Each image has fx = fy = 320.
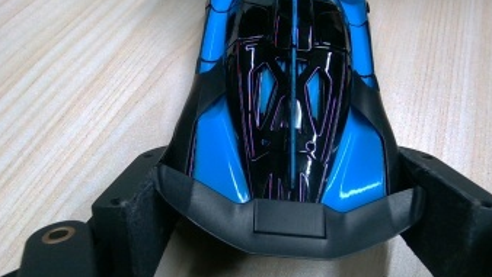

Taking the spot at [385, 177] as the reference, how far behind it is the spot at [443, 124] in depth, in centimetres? Approximately 5.3 cm
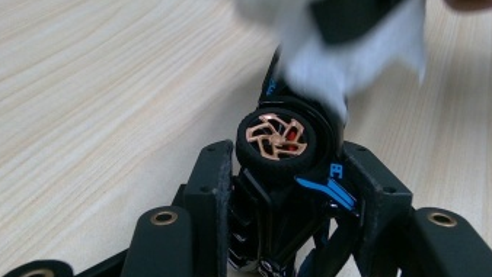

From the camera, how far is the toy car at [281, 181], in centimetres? Approximately 8.2 cm
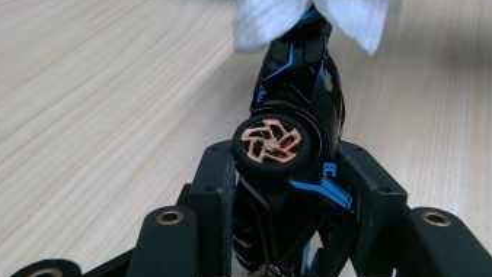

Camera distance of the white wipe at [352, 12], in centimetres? Approximately 12.9 cm
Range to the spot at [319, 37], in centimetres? Approximately 11.0 cm
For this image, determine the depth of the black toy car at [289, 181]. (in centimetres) Approximately 8.0 cm
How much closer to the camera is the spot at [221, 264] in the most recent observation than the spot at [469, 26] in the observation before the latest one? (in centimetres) 19.9 cm
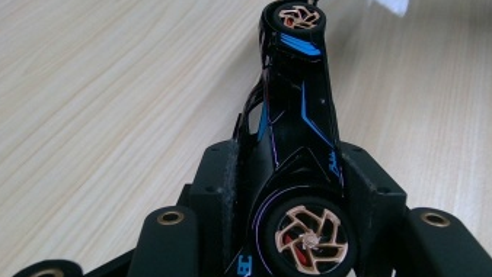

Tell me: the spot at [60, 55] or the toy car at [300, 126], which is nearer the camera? The toy car at [300, 126]
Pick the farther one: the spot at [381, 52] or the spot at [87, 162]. The spot at [381, 52]
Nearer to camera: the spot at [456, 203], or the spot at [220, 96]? The spot at [456, 203]
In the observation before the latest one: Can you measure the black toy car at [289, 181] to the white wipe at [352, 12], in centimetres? Approximately 8.7 cm
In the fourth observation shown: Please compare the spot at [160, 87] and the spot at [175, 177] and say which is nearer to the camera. The spot at [175, 177]
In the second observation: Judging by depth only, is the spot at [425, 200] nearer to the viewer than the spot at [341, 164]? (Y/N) N
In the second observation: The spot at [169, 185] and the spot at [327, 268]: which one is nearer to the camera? The spot at [327, 268]
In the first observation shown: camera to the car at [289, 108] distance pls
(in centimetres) Approximately 8.2 cm
